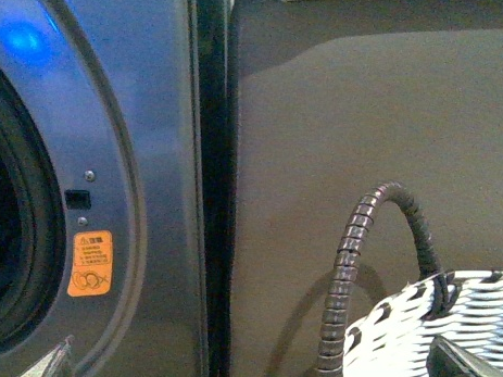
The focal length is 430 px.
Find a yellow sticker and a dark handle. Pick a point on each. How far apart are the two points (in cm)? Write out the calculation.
Yellow sticker: at (91, 265), depth ≈ 34.6 cm
Dark handle: at (330, 349), depth ≈ 20.1 cm
Gap in the image plane ≈ 15.3 cm
Depth gap = 34.6 - 20.1 = 14.5 cm
Total distance = sqrt(gap in the image plane^2 + depth gap^2) = sqrt(15.3^2 + 14.5^2) = 21.1 cm
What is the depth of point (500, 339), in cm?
32.7
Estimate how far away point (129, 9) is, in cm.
24.7
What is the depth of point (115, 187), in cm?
30.8
